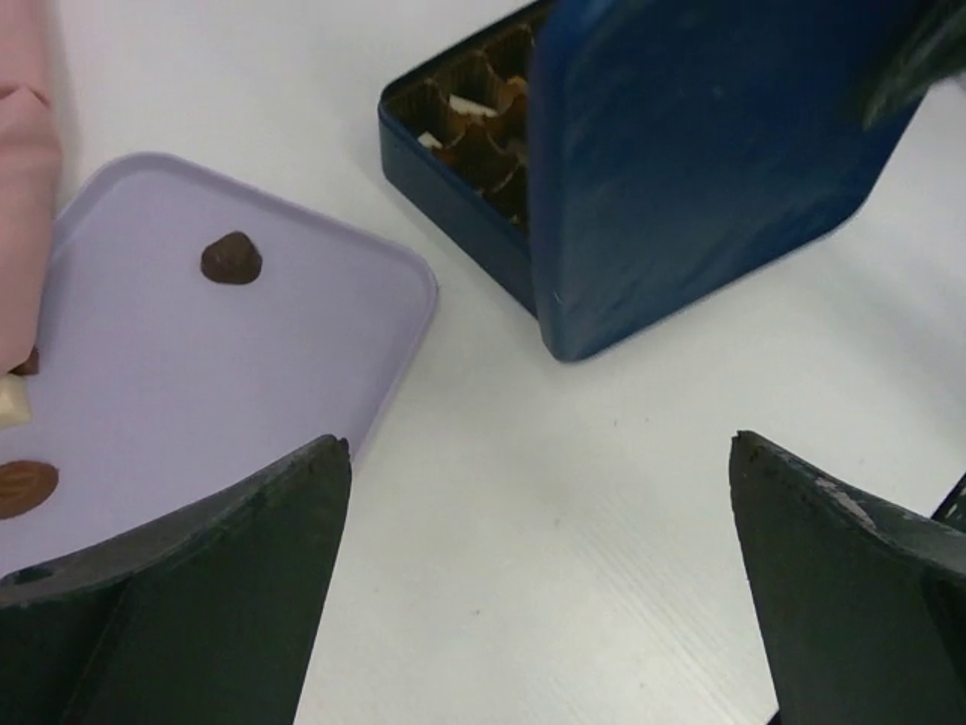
1. If this photo were placed immediately to the left of another photo, would the lilac tray @ 199,376 be closer to the join than to this photo's outer edge?
no
2. Horizontally speaking, is the chocolate @ 231,265 between the lid @ 707,151 and the left edge of the image?
yes
3. Is the lid @ 707,151 lost if only the right half of the frame is kept?
no
4. If I flick the lilac tray @ 199,376 sideways toward whichever left-or-right border of the image is farthest, does it go right or left?
right
5. A stop to keep the chocolate @ 231,265 from being shoved away by the gripper should go on which side of the chocolate @ 231,265, left or right, in the camera's view?
left
6. Which of the chocolate @ 231,265 or the lid @ 707,151 has the larger y coordinate if y increases upward in the image?
the lid
